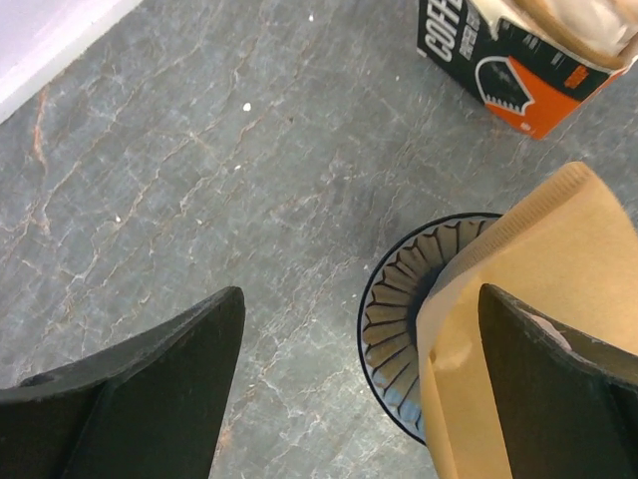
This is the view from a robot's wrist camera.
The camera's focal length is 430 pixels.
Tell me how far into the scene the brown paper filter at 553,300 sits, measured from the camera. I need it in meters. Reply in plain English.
Looks like 0.141 meters.

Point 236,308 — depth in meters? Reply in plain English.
It's roughly 0.143 meters from the lens.

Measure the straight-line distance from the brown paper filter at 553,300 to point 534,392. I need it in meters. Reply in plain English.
Approximately 0.058 meters.

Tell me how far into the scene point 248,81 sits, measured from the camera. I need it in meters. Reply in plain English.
0.397 meters, roughly.

